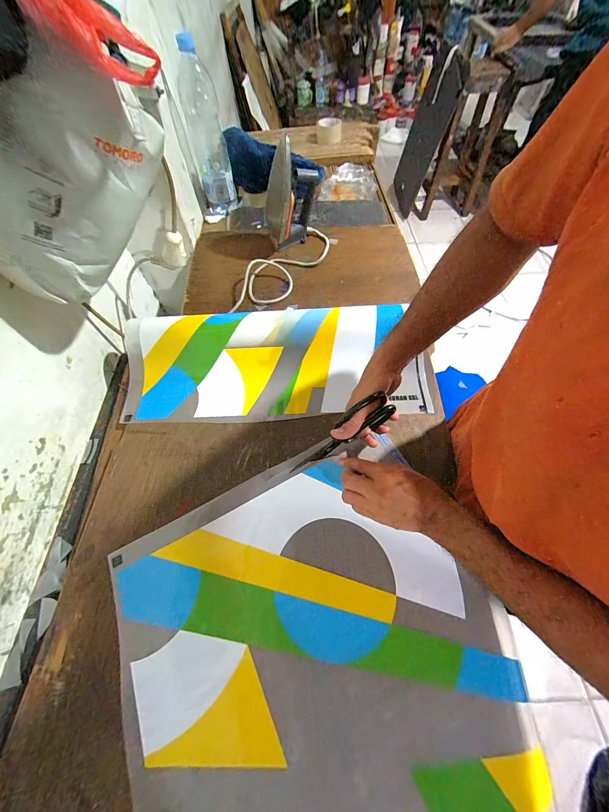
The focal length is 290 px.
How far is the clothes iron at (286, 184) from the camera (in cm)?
72.7
